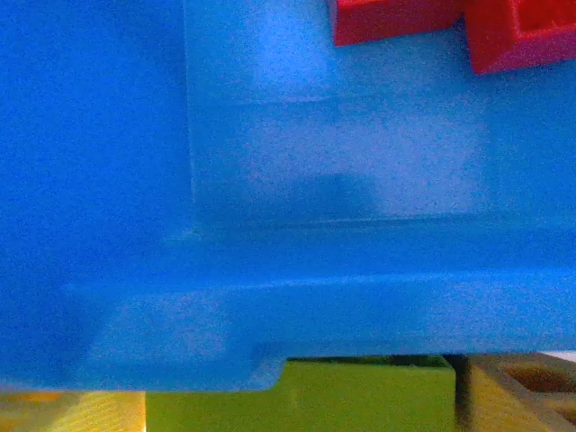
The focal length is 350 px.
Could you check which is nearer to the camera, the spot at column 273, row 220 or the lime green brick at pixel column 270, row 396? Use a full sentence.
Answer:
Weighing the spot at column 273, row 220 against the lime green brick at pixel column 270, row 396 for camera distance, the nearer is the lime green brick at pixel column 270, row 396.
